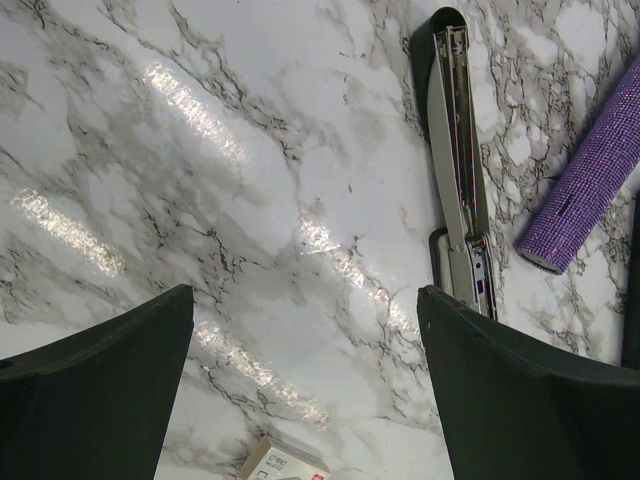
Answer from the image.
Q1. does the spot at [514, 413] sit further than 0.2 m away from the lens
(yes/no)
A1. no

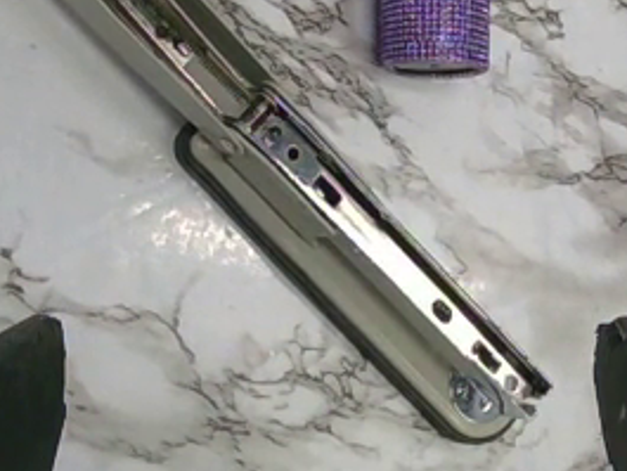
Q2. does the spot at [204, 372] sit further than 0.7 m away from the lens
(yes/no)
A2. no

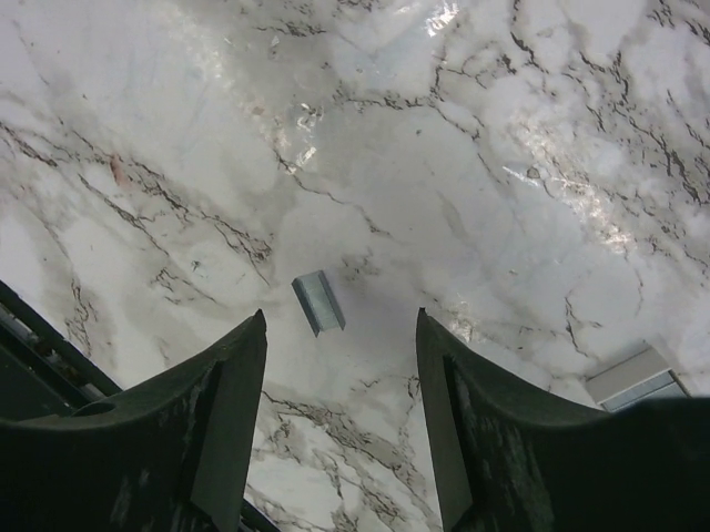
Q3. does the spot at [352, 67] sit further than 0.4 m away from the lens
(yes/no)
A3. no

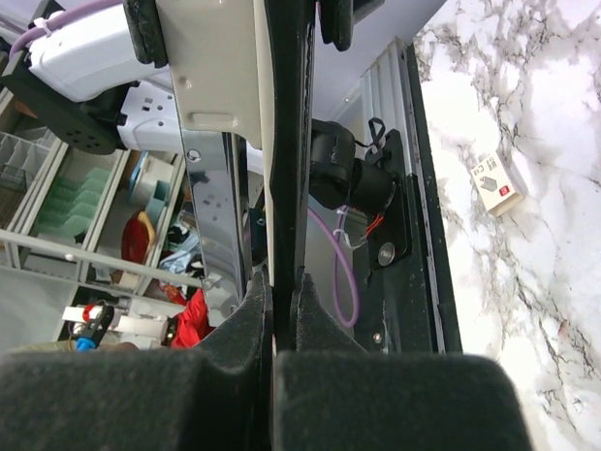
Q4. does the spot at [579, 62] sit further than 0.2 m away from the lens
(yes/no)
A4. yes

